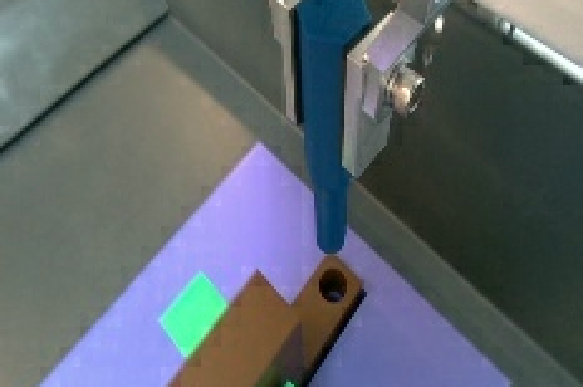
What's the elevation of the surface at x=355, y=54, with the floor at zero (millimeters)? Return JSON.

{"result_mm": 234}

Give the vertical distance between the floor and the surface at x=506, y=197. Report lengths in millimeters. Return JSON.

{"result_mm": 75}

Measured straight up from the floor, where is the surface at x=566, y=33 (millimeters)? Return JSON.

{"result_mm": 270}

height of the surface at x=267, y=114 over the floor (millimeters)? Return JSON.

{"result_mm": 0}

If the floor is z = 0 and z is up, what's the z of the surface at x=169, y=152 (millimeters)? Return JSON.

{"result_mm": 0}

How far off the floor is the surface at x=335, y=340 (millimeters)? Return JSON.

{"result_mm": 51}

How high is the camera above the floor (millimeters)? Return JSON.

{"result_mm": 311}

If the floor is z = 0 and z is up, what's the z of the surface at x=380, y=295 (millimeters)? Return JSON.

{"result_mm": 53}

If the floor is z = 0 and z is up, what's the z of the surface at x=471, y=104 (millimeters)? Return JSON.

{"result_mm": 111}

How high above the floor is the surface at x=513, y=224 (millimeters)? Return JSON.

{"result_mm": 63}

